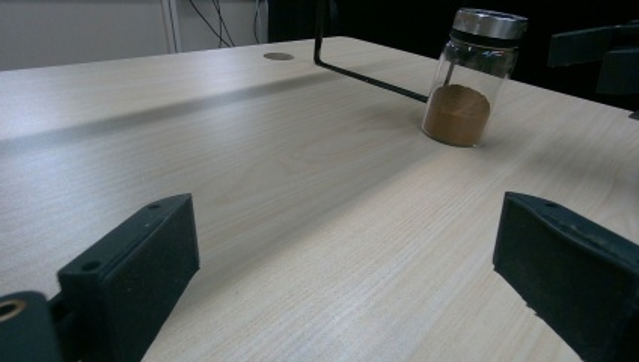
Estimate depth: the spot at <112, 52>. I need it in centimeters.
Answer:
It's 139.8 centimeters away.
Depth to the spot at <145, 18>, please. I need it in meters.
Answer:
Roughly 1.429 meters from the viewpoint.
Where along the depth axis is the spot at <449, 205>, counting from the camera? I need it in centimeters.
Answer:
22.2 centimeters.
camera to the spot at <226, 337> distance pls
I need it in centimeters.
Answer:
I'd estimate 13.1 centimeters.
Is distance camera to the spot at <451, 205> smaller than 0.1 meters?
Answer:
no
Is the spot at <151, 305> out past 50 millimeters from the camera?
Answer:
yes
